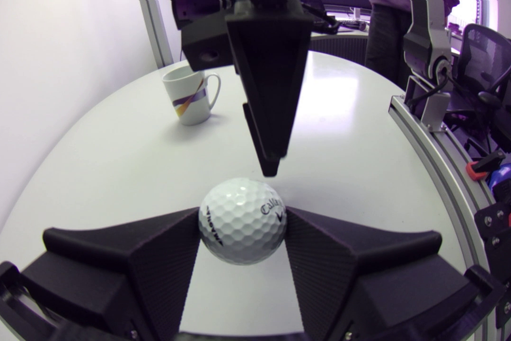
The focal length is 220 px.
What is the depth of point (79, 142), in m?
0.444
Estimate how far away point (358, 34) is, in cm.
98.8
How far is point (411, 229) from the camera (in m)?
0.181
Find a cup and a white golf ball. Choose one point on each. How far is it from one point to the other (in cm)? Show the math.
Cup: at (184, 82), depth ~ 33.8 cm
White golf ball: at (242, 210), depth ~ 11.2 cm
Offset across the image ~ 17.9 cm
Depth offset = 33.8 - 11.2 = 22.6 cm
Distance = sqrt(offset across the image**2 + depth offset**2) = sqrt(17.9**2 + 22.6**2) = 28.8 cm
